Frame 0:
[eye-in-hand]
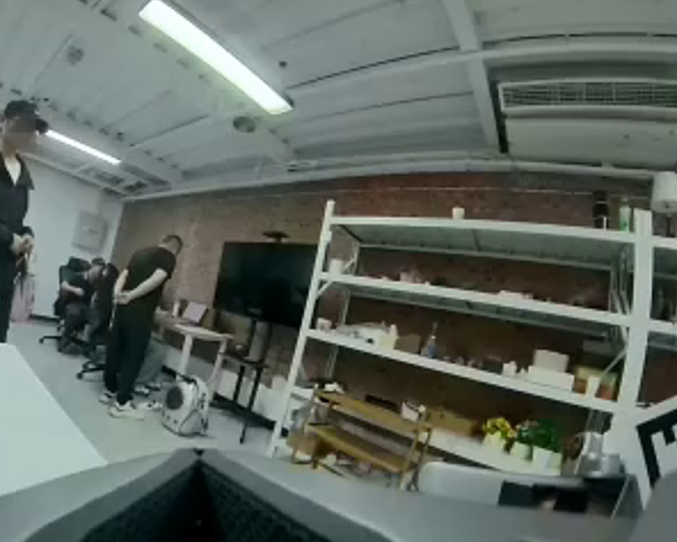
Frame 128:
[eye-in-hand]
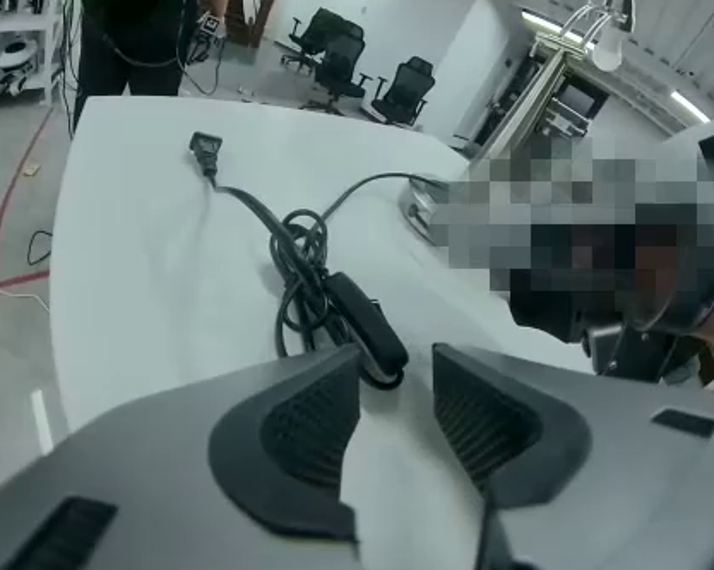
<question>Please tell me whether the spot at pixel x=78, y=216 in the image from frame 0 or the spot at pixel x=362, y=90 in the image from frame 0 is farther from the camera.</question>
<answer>spot at pixel x=78, y=216 in the image from frame 0</answer>
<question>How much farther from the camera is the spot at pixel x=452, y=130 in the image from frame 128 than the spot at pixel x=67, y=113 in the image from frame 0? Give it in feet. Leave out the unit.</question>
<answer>2.1</answer>
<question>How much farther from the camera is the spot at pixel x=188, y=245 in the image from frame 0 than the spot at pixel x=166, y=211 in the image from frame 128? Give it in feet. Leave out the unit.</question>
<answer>13.2</answer>
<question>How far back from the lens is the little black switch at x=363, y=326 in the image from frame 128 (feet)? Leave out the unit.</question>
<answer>0.4</answer>
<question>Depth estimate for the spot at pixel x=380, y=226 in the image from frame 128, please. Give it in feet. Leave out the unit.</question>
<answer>0.8</answer>
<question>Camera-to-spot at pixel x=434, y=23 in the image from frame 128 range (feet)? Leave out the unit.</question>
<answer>6.9</answer>
